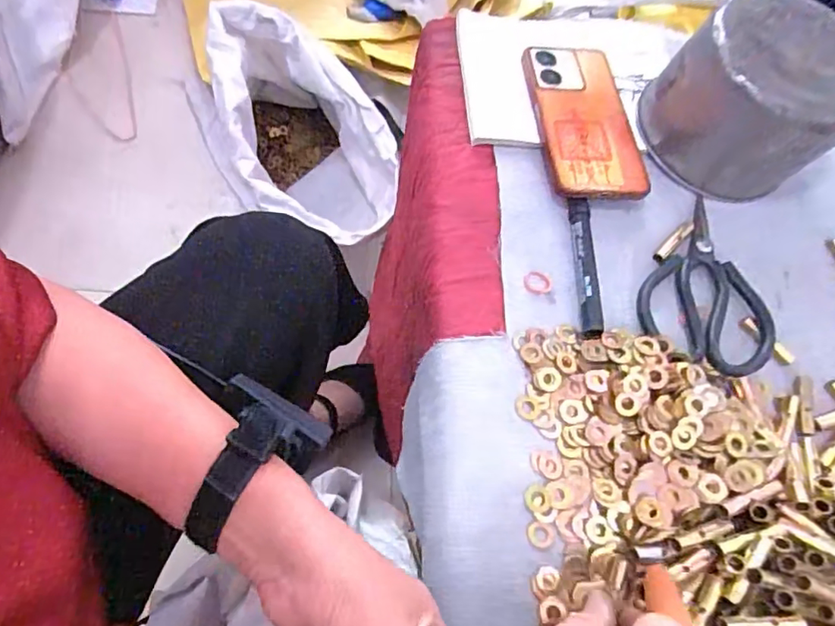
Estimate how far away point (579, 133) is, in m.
0.472
